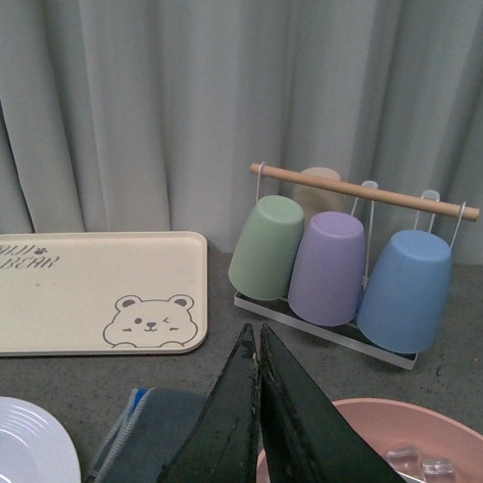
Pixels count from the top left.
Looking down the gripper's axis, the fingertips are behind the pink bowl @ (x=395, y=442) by 11.0 centimeters.
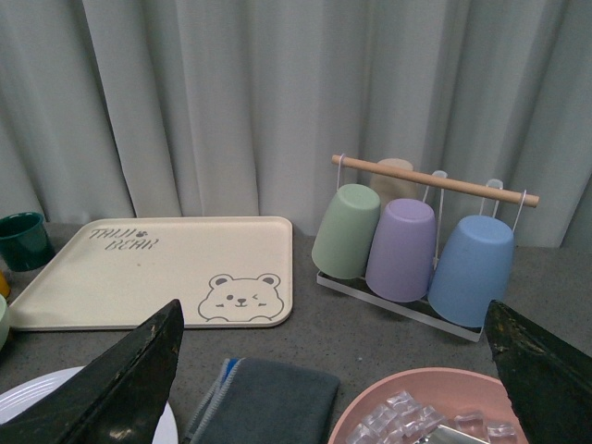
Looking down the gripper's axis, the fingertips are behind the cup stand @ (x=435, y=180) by 35.5 centimeters.
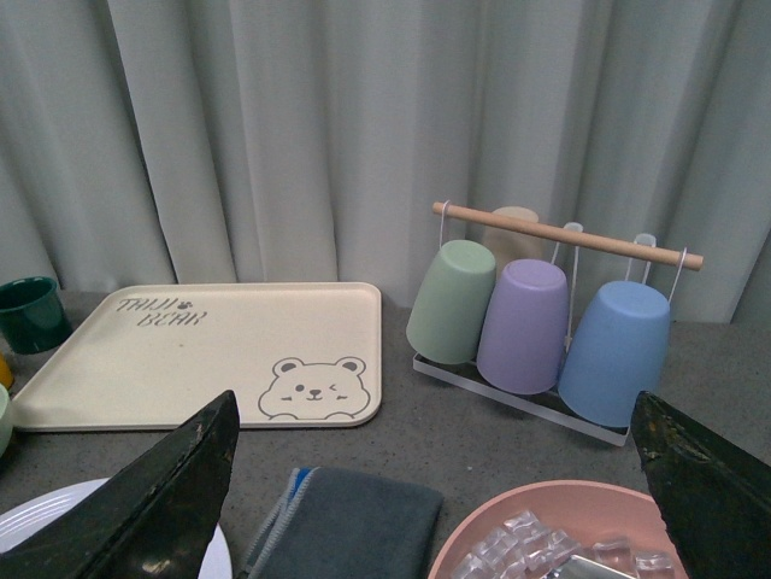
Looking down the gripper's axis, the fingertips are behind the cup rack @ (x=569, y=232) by 35.7 centimeters.
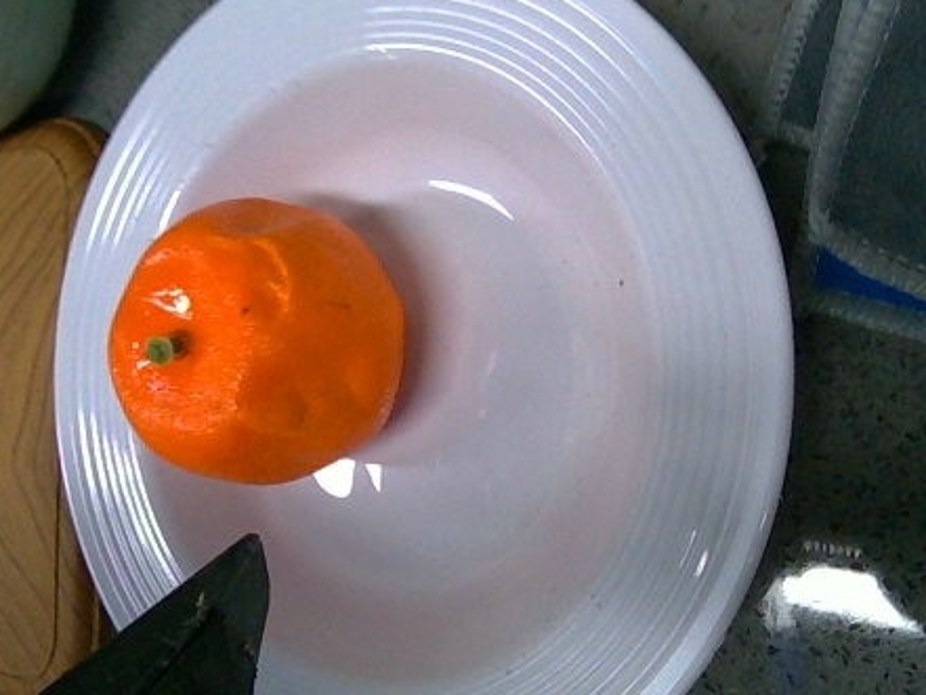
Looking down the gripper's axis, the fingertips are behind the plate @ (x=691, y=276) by 8.2 centimeters.
